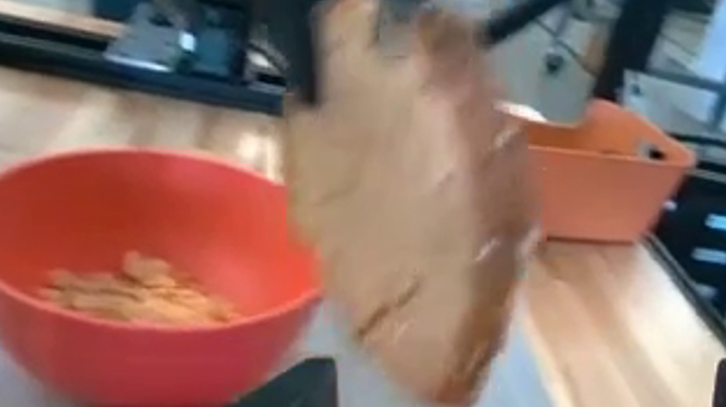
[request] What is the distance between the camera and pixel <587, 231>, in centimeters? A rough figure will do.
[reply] Roughly 57 centimeters.
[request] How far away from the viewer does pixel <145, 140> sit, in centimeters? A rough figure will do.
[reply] Somewhere near 58 centimeters.
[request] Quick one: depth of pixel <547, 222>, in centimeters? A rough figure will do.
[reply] It's 56 centimeters away.
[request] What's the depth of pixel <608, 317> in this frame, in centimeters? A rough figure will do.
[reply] I'd estimate 48 centimeters.
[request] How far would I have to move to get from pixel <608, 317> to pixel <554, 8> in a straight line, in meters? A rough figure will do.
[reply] 0.30 meters or so.
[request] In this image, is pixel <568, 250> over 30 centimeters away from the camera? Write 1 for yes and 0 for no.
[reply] 1
